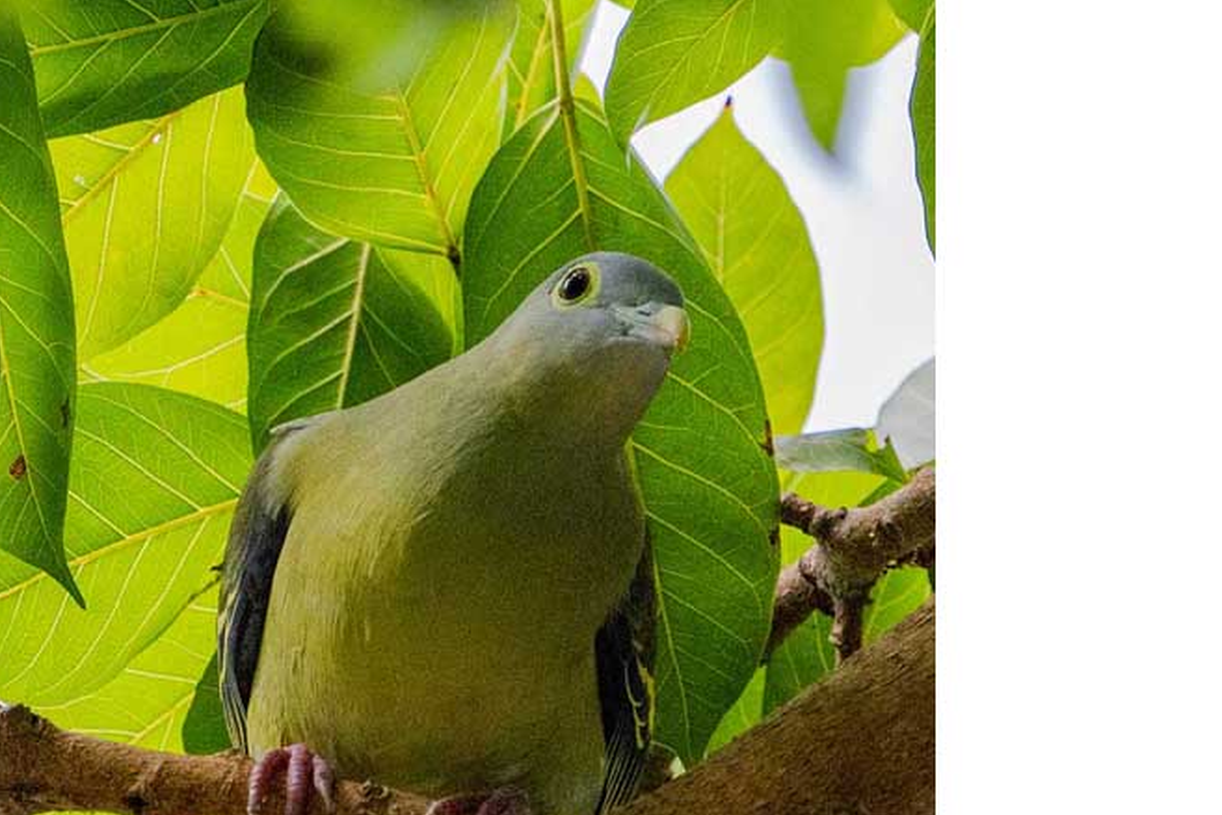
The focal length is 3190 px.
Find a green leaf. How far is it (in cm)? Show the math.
Location: (683, 417)
Endpoints: (544, 114), (750, 676)
Apparent size = √((750 - 544)² + (676 - 114)²) = 599 px
True size ≈ 17.0 cm
Depth = focal length × true size / apparent size = 3190 × 17.0 / 599 = 90.5 cm
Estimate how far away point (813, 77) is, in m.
0.893
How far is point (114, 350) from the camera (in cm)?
96.5
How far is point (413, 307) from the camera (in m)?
0.935
